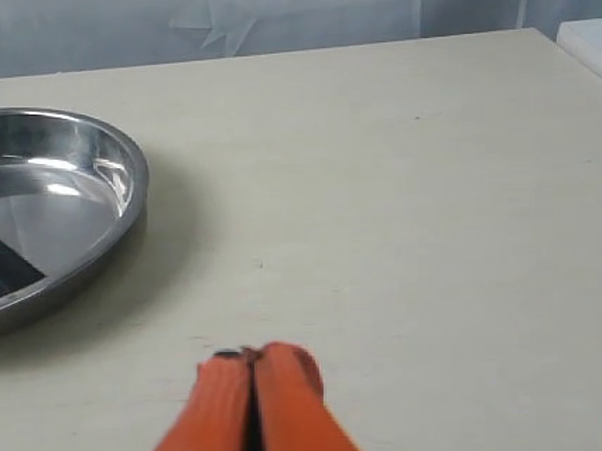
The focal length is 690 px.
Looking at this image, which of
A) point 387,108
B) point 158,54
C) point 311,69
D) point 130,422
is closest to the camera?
point 130,422

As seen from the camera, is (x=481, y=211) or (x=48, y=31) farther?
(x=48, y=31)

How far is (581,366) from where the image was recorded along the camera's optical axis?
0.353 m

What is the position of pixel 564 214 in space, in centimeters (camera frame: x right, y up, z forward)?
(16.7, 0.7, 45.7)

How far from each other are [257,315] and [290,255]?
5.6 cm

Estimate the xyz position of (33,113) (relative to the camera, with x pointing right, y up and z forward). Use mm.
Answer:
(-198, 83, 504)

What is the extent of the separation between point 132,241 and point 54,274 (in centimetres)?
8.6

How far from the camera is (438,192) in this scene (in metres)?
0.478

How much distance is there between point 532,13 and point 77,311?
62.5 cm

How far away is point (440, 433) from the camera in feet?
1.056

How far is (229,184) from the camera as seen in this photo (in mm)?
492

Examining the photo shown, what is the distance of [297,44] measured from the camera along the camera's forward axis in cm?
75.8

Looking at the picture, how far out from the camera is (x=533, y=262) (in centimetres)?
41.8

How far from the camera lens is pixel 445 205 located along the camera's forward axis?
46.6 centimetres

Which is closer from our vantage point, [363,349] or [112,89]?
[363,349]

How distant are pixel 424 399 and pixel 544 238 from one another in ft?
0.502

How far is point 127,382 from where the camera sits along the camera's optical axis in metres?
0.346

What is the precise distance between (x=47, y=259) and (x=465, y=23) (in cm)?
55.0

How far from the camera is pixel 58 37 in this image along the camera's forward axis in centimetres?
70.7

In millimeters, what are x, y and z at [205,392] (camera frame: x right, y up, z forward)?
(-13, -24, 98)

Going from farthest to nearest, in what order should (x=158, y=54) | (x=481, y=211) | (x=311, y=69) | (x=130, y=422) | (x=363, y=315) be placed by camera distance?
(x=158, y=54)
(x=311, y=69)
(x=481, y=211)
(x=363, y=315)
(x=130, y=422)

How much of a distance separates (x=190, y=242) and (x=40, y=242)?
0.098 m

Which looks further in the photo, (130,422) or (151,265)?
(151,265)
